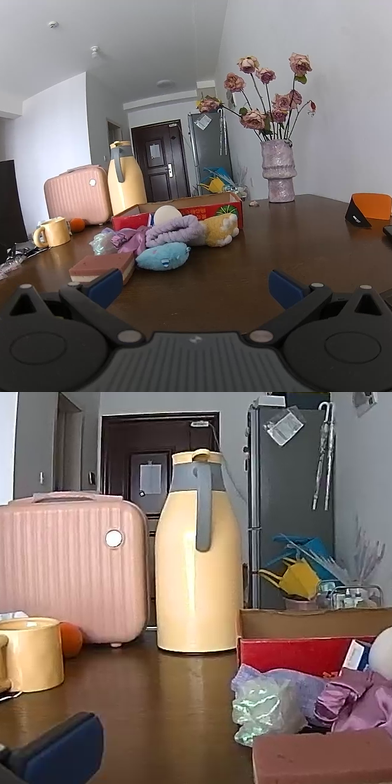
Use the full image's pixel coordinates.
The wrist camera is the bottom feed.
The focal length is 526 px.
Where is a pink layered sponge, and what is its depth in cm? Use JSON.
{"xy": [331, 771], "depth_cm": 31.2}
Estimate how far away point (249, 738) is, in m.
0.41
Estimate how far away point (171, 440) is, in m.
4.91
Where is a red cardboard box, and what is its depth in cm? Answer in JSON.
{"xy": [295, 655], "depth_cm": 53.7}
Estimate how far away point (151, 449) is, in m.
4.90
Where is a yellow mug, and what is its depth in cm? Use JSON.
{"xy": [22, 655], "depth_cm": 55.4}
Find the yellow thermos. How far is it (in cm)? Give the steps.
Pixel: (198, 574)
Endpoints: (154, 551), (242, 551)
Apparent span = 242 − 154 = 88 px
Real span ≈ 13.4 cm
Depth = focal length × real span ÷ apparent span = 526 × 13.4 ÷ 88 = 80.1 cm
